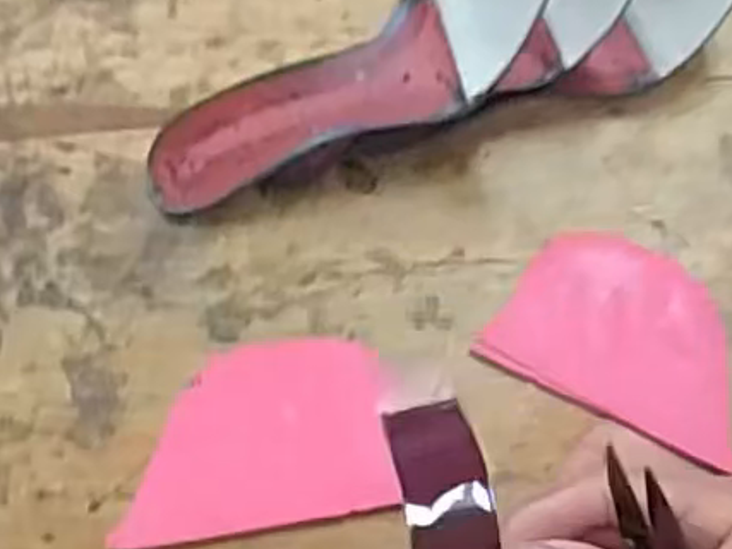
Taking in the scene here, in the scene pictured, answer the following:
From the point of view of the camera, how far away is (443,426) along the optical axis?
30.4 centimetres

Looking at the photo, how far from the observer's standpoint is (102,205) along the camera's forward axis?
51.7 cm

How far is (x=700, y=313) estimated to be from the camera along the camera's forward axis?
0.469 m

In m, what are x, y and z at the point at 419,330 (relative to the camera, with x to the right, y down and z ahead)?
(0.027, 0.028, 0.478)

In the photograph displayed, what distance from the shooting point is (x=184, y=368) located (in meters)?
0.476

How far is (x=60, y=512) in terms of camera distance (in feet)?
1.461

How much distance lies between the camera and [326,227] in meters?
0.508

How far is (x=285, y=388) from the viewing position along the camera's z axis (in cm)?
45.9

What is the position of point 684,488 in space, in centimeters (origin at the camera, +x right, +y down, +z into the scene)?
(8.8, 5.9, 26.7)

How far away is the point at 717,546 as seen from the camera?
0.260 metres

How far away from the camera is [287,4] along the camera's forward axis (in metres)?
0.571
